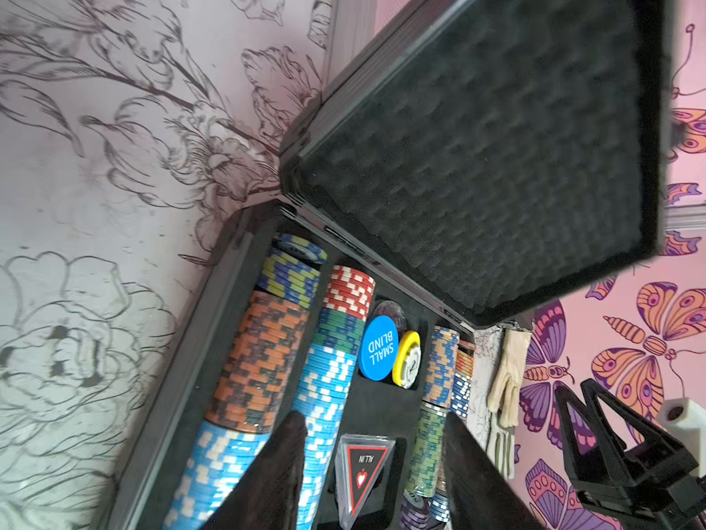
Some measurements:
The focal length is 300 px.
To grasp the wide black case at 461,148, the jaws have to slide right.
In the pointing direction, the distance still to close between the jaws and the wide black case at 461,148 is 16 centimeters.
